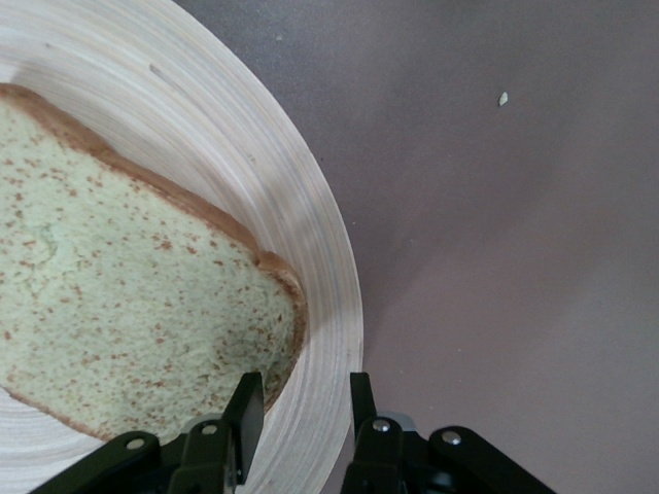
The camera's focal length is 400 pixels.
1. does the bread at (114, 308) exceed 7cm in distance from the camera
yes
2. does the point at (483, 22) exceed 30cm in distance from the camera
no
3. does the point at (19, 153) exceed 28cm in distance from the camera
no
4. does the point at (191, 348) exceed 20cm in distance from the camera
no
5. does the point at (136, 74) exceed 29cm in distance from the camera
no
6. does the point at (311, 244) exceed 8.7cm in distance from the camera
yes
